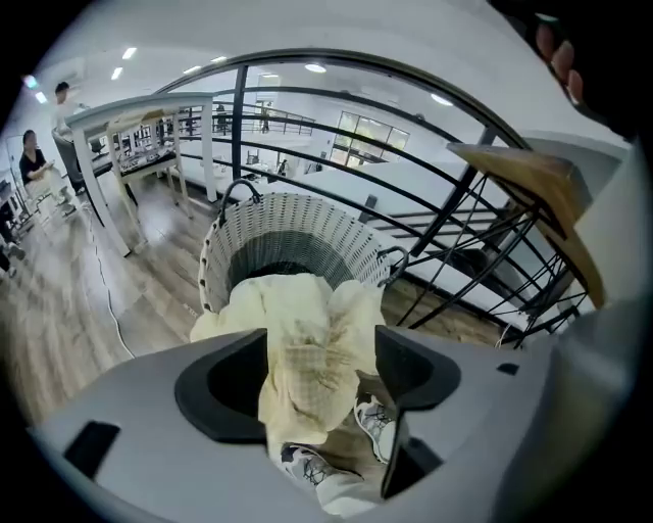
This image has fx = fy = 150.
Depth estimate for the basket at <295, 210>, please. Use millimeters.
475 mm.
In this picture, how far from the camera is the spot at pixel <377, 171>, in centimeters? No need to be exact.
187 cm.
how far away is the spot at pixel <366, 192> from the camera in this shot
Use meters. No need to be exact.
2.04 m.
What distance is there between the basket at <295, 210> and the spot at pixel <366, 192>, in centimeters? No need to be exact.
187 cm.
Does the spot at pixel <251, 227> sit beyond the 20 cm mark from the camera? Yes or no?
Yes.
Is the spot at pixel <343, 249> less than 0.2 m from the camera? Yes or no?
No.
